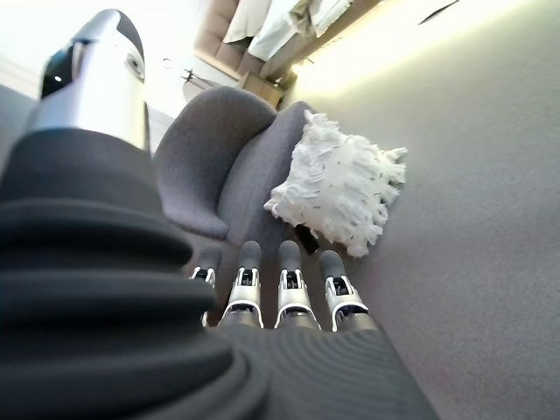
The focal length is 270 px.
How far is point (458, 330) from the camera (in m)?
0.64
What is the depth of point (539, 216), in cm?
60.5
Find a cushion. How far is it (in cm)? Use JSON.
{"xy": [337, 192], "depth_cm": 86.3}
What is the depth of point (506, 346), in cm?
56.2
